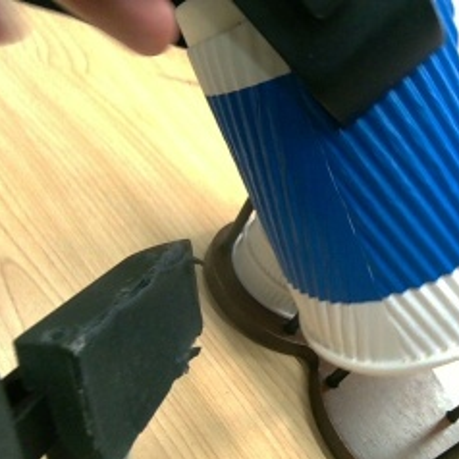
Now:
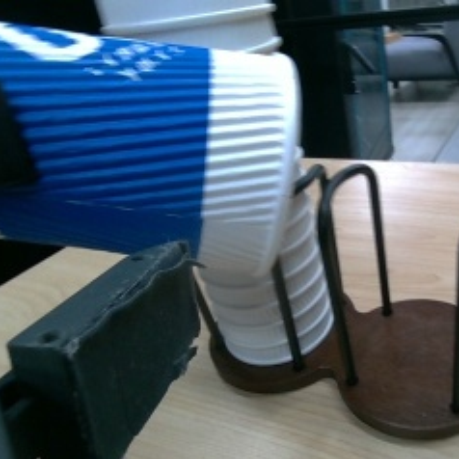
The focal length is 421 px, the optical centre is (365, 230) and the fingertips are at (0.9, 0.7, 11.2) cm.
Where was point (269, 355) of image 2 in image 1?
[266, 296]
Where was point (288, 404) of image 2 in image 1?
[256, 355]
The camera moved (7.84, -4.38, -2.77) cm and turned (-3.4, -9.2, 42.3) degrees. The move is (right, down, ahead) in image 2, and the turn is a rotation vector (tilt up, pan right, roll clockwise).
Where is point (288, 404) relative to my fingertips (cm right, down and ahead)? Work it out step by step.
Same point in image 1: (256, 355)
Lens distortion: small
With the camera's turn undone = (256, 355) rotated by (3.4, 9.2, -42.3) degrees = (421, 345)
Parallax in x = 421 − 288 = 133 px
Pixels from centre = 421 − 365 = 56 px
Depth = (focal length × move right − pixels from centre × move ahead) / parallax = (421 × 7.84 − 56 × (-2.77)) / 133 = (3300.64 − (-155.12)) / 133 = 3455.76 / 133 = 26.0 cm
Right of the camera = (x − centre x) × depth / focal length = (288 − 365) × 26.0 / 421 = -4.8 cm
Down from the camera = (y − centre y) × depth / focal length = (404 − 230) × 26.0 / 421 = 10.7 cm
From the fingertips = (right, down, depth) − fingertips = (-4.8, 10.7, 26.0) − (0.9, 0.7, 11.2) = (-5.7, 10.0, 14.8) cm
Between the fingers? no
